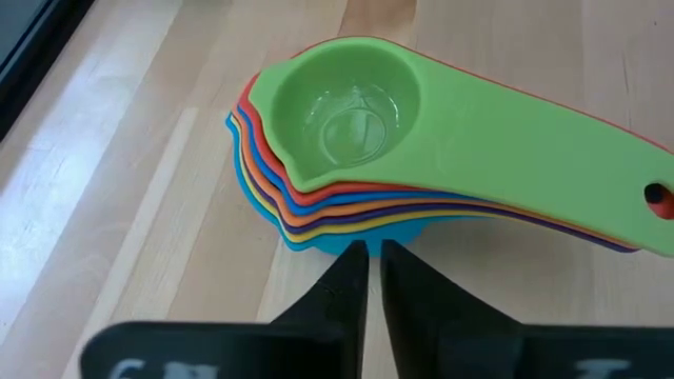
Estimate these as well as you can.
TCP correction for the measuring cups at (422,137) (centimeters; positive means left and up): [-1, +4]
